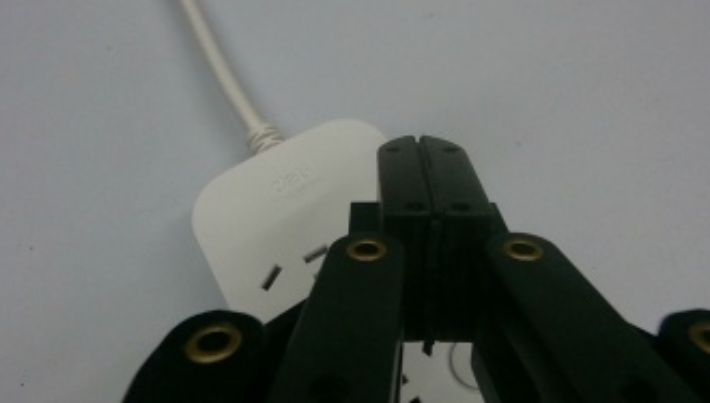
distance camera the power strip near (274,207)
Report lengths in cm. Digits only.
14.4
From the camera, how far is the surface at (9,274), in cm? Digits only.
17.2
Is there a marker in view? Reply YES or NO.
NO.
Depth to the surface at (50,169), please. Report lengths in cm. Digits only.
19.0
